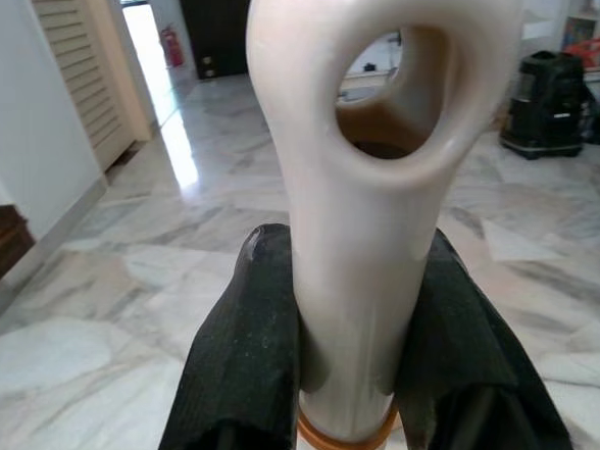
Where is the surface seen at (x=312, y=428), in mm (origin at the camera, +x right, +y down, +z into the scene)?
(3, 41, 86)

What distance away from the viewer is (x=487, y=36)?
60 millimetres

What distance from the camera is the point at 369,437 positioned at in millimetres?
88

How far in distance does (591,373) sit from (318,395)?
108.9 centimetres

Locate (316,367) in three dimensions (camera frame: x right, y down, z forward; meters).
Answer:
(0.003, 0.025, 0.073)

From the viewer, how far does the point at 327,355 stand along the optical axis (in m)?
0.070

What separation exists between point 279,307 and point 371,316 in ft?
0.047

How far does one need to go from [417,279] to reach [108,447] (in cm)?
107.7

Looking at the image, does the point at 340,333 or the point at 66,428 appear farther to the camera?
the point at 66,428

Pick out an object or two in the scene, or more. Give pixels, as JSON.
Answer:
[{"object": "cream broom handle", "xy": [377, 176]}]

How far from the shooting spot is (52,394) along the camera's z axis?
106.2 centimetres

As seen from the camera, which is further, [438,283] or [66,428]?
[66,428]

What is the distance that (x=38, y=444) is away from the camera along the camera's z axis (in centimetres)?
95.7

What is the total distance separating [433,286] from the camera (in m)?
0.072

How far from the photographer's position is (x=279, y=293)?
0.068 meters

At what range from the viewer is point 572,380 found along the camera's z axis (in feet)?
2.958

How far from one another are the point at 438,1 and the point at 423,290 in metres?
0.045
